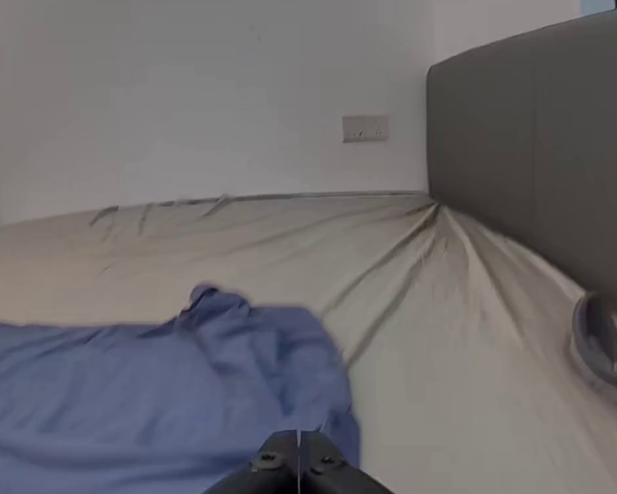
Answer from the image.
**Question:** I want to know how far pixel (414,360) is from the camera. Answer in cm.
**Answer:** That's 43.7 centimeters.

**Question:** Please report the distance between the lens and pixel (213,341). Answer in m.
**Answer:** The camera is 0.460 meters from pixel (213,341).

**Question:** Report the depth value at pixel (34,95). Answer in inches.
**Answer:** Roughly 48.8 inches from the viewpoint.

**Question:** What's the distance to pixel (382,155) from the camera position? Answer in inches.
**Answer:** Its depth is about 55.6 inches.

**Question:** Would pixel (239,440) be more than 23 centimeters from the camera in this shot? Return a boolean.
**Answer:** true

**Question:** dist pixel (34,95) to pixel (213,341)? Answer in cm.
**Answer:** Looks like 152.3 centimeters.

